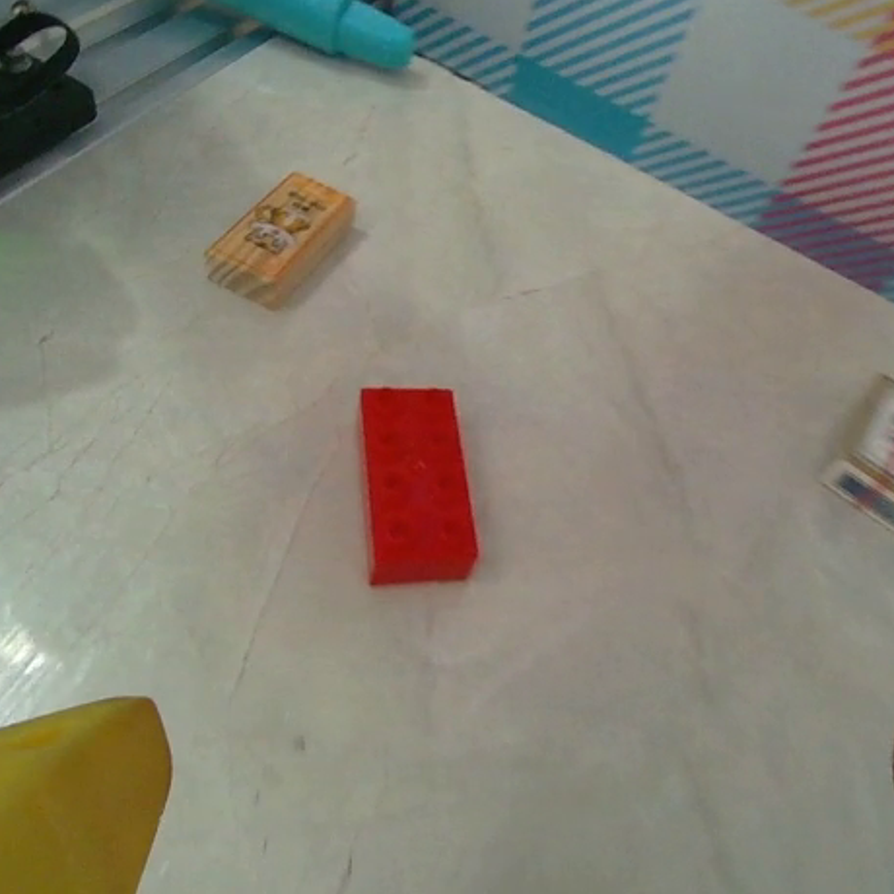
Measured against the single red lego brick at (418,482), the tan wooden tile at (278,238) falls to the left in the image.
For the tan wooden tile at (278,238) versus the teal marker at (308,14) in the camera frame, the vertical direction is down.
Centring the teal marker at (308,14) horizontally in the photo means moving it to the right.
toward the teal marker at (308,14), the camera-relative depth direction for the single red lego brick at (418,482): farther
Sliding the teal marker at (308,14) over to the single red lego brick at (418,482) would move it in the image in this vertical direction: down.
